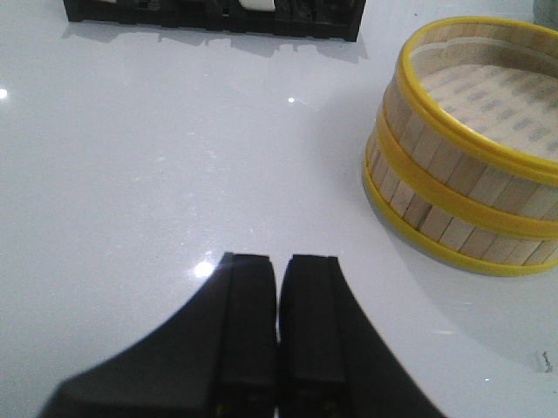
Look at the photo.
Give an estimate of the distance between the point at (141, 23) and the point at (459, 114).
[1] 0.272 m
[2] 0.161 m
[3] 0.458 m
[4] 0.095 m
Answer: 3
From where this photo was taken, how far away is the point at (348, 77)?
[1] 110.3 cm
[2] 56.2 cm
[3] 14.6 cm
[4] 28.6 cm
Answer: 2
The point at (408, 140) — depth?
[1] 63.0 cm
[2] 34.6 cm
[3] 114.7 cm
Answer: 2
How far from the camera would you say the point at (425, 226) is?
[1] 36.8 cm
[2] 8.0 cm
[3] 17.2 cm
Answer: 1
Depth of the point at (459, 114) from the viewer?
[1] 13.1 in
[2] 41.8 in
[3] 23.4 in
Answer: 1
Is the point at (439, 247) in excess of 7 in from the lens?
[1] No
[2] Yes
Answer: 2
